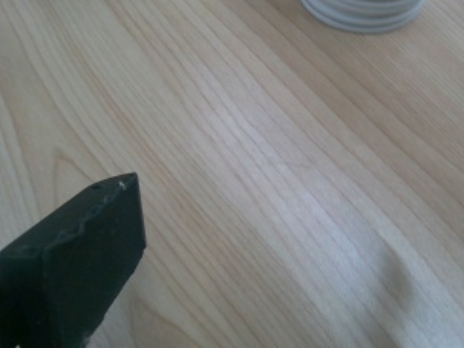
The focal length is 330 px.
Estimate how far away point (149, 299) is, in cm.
11.8
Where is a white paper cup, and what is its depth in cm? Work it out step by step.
Location: (360, 6)
Opposite edges: (305, 6), (420, 6)
Size in the image = 420 - 305 = 115 px
Physical size: about 6.1 cm
Depth = focal length * physical size / size in the image = 330 * 6.1 / 115 = 17.5 cm
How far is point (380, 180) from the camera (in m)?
0.140
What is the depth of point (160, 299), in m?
0.118
